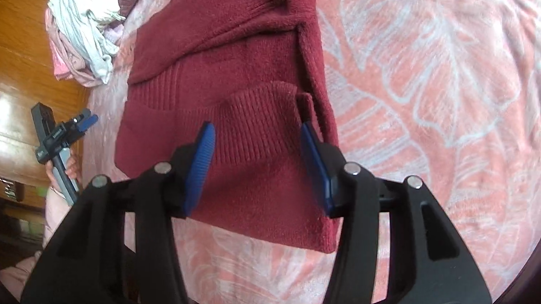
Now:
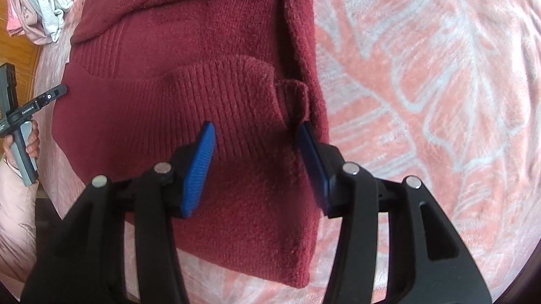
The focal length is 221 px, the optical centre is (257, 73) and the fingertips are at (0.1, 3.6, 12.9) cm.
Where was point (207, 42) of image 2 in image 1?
[250, 74]
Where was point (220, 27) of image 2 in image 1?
[257, 62]
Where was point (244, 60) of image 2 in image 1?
[276, 84]
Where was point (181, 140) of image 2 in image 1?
[238, 146]
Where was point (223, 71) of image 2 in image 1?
[263, 93]
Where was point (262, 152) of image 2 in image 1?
[294, 148]
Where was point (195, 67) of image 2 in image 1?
[243, 93]
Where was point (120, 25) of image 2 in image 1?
[175, 67]
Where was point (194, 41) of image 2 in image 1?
[240, 74]
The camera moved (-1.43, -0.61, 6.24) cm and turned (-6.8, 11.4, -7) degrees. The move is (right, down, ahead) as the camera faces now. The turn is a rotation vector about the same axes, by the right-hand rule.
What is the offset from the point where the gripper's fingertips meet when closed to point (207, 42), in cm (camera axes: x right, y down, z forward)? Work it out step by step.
Match in image 1: (250, 74)
Lens distortion: small
Corrected for the turn = (250, 74) rotated by (6.8, -11.4, 7) degrees = (207, 44)
Disparity in y = 44 - 42 = 2 px, too small to triangulate
Estimated depth: about 17.8 cm
Right of the camera = (x - centre x) * depth / focal length = (207 - 257) * 17.8 / 221 = -4.0 cm
Down from the camera = (y - centre y) * depth / focal length = (42 - 73) * 17.8 / 221 = -2.5 cm
Offset = (right, down, depth) - fingertips = (-4.0, -2.5, 17.8) - (0.1, 3.6, 12.9) = (-4.1, -6.1, 4.9) cm
Between the fingers? no
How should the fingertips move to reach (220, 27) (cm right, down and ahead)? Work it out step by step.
Match in image 1: (257, 62)
Lens distortion: small
Corrected for the turn = (257, 62) rotated by (6.8, -11.4, 7) degrees = (215, 32)
Disparity in x = 215 - 220 = -5 px, too small to triangulate
Estimated depth: about 17.4 cm
Right of the camera = (x - centre x) * depth / focal length = (220 - 257) * 17.4 / 221 = -2.9 cm
Down from the camera = (y - centre y) * depth / focal length = (27 - 73) * 17.4 / 221 = -3.6 cm
Offset = (right, down, depth) - fingertips = (-2.9, -3.6, 17.4) - (0.1, 3.6, 12.9) = (-3.0, -7.2, 4.5) cm
Between the fingers? no
